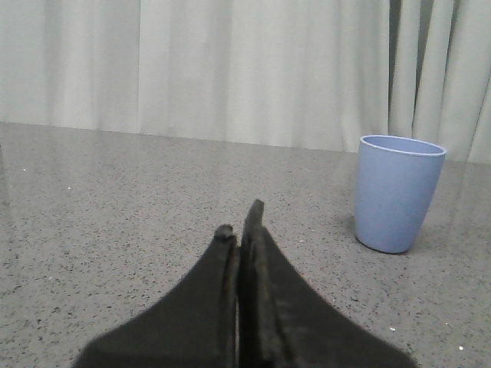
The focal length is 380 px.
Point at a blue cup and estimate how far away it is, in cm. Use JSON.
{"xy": [400, 169], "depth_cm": 33.7}
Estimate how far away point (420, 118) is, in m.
0.780
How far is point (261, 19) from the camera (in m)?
0.720
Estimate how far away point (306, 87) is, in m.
0.759
